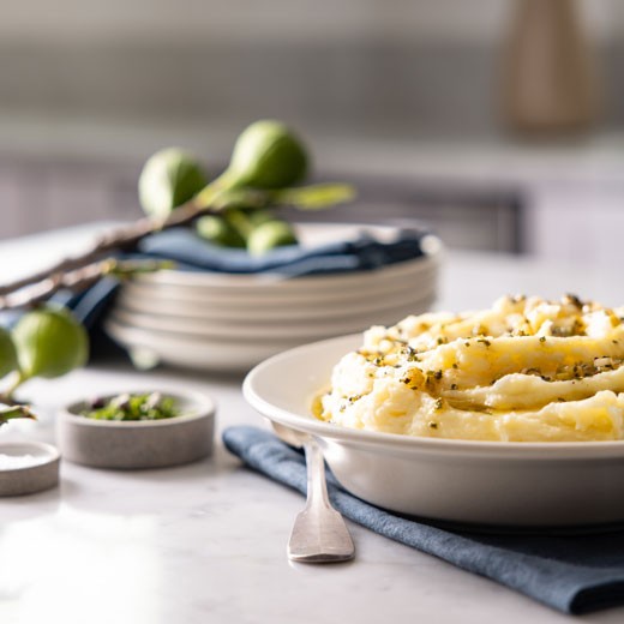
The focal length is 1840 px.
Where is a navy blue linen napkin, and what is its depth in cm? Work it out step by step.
Pixel: (250, 264)
Endpoints: (5, 318), (423, 235)
Span in the image = √((423 - 5)² + (318 - 235)²) = 426 px
True span ≈ 25.7 cm
Depth = focal length × true span / span in the image = 1840 × 25.7 / 426 = 111.0 cm
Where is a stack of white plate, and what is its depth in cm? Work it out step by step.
Pixel: (267, 306)
Endpoints: (108, 333), (437, 275)
Span in the image = √((437 - 108)² + (333 - 275)²) = 334 px
True span ≈ 19.7 cm
Depth = focal length × true span / span in the image = 1840 × 19.7 / 334 = 108.5 cm
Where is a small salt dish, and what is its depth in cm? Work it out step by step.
Pixel: (138, 436)
Endpoints: (58, 442), (213, 430)
Span in the image = √((213 - 58)² + (442 - 430)²) = 155 px
True span ≈ 7.8 cm
Depth = focal length × true span / span in the image = 1840 × 7.8 / 155 = 92.6 cm
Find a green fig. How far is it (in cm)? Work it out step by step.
Pixel: (261, 161)
Endpoints: (197, 198), (300, 141)
Span in the image = √((300 - 197)² + (198 - 141)²) = 118 px
True span ≈ 7.3 cm
Depth = focal length × true span / span in the image = 1840 × 7.3 / 118 = 113.8 cm
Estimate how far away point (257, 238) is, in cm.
113.6
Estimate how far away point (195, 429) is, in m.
0.932
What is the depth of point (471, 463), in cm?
78.6
